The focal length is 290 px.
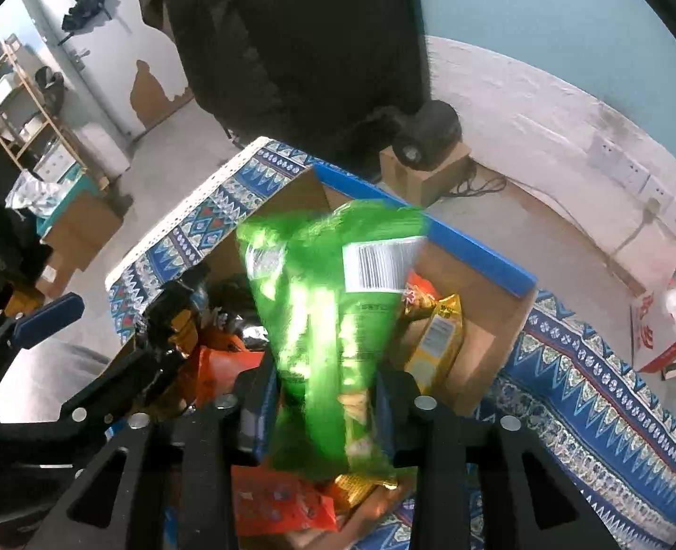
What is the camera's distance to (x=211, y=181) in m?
0.453

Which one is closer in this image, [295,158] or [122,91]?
[295,158]

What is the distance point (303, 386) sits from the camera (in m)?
0.091

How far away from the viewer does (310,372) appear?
9.0 centimetres

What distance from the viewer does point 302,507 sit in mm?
139

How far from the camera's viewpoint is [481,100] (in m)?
0.617

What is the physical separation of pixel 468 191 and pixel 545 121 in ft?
1.110

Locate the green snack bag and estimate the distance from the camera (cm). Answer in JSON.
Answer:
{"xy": [331, 343], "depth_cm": 9.0}

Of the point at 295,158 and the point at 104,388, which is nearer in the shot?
the point at 104,388

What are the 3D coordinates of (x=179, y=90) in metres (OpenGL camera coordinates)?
(-1.256, 1.493, -1.741)

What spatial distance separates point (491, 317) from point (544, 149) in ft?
2.117

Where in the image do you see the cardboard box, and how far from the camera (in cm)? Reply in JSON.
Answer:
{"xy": [478, 338], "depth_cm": 25.1}

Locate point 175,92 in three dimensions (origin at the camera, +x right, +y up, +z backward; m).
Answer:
(-1.279, 1.469, -1.726)

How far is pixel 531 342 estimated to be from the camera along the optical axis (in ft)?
0.754

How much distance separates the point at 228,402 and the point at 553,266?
2.738ft

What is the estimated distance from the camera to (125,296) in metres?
0.360

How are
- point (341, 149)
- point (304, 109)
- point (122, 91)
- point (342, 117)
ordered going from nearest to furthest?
point (304, 109) < point (342, 117) < point (341, 149) < point (122, 91)

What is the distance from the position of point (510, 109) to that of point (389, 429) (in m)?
0.812

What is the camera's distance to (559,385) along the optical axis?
19.6cm
